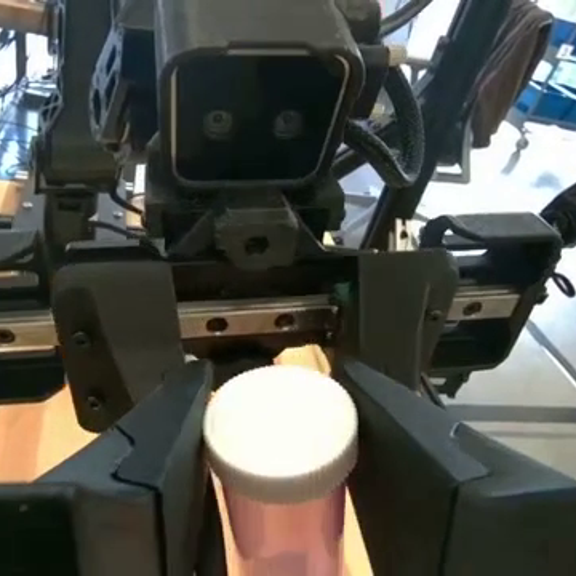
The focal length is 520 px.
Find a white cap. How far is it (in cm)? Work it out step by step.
Location: (280, 428)
Edges: (204, 434), (356, 434)
Apparent size = 356 - 204 = 152 px
Actual size ~ 2.4 cm
Depth = focal length * actual size / apparent size = 520 * 2.4 / 152 = 8.2 cm
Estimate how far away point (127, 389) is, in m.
0.13
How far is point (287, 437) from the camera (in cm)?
8.1
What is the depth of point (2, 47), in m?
2.50
